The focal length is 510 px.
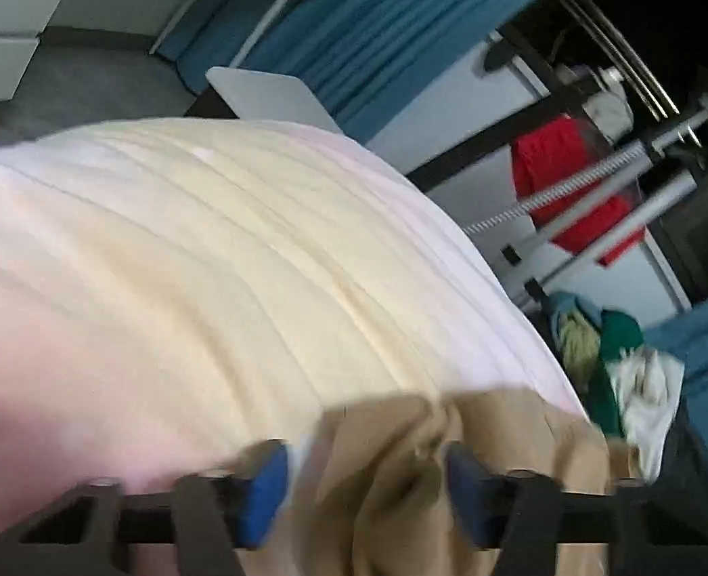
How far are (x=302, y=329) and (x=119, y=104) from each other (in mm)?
1352

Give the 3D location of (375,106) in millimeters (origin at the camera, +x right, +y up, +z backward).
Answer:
(61, 547, -1458)

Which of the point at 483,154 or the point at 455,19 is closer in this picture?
the point at 483,154

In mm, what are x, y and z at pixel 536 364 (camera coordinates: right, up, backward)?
(135, -55, -355)

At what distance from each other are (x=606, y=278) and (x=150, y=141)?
1486mm

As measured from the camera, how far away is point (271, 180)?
258mm

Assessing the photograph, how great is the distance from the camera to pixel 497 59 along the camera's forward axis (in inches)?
53.72

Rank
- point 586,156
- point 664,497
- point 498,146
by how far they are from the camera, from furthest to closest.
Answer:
point 586,156
point 498,146
point 664,497

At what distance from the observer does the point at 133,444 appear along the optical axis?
12.6cm

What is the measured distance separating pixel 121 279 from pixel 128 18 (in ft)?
5.252

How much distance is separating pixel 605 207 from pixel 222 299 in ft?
3.614

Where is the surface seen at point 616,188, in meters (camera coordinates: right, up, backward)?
(0.573, 0.228, -0.998)

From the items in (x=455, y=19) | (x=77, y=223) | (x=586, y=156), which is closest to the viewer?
(x=77, y=223)

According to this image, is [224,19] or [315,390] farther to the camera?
[224,19]

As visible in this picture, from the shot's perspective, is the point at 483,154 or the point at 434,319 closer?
the point at 434,319

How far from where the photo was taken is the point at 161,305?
0.160m

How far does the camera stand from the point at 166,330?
6.13 inches

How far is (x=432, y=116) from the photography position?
148.8cm

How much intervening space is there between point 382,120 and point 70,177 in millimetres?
1394

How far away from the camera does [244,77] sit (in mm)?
935

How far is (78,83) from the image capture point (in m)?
1.172

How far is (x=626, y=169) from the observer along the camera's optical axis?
0.963m

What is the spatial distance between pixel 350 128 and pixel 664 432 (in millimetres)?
1213
